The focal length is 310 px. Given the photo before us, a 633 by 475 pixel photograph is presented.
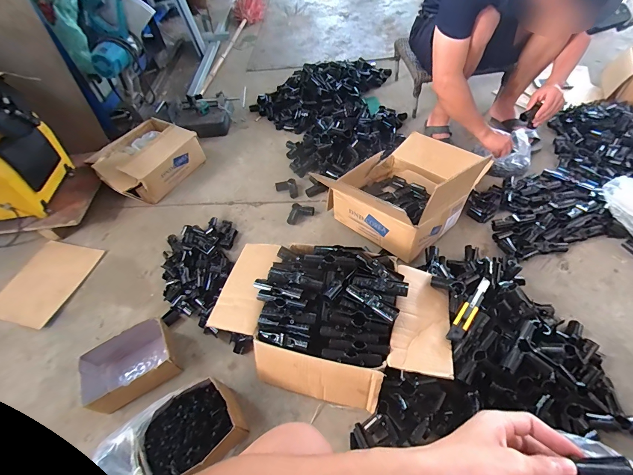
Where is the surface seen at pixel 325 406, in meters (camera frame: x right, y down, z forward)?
(0.022, 0.408, 0.759)

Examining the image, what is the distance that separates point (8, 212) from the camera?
3.845 ft

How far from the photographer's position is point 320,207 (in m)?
1.162

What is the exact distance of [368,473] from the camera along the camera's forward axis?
0.911 ft

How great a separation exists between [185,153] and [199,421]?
997mm

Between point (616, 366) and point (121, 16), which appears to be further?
point (121, 16)

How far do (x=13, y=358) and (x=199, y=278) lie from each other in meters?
0.598

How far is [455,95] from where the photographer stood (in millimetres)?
1076

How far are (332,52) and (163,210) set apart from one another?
149.9cm

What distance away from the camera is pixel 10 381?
0.907 meters

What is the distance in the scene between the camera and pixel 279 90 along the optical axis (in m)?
1.595

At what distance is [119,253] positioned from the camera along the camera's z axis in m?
1.152

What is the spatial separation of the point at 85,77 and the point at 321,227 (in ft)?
4.575

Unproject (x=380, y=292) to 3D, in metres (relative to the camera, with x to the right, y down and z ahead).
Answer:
(0.153, 0.130, 0.748)

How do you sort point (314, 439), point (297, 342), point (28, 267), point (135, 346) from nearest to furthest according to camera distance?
point (314, 439) → point (297, 342) → point (135, 346) → point (28, 267)

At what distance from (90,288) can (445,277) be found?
111.8cm

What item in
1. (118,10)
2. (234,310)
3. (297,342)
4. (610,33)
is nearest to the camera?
(297,342)

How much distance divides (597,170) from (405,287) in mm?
989

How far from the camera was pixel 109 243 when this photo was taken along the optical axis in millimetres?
1169

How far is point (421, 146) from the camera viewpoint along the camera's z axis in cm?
114.0

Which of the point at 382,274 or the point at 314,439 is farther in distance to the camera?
the point at 382,274

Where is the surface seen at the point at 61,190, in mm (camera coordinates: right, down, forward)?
(-1035, -190, 1274)

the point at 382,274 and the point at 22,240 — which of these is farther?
the point at 22,240
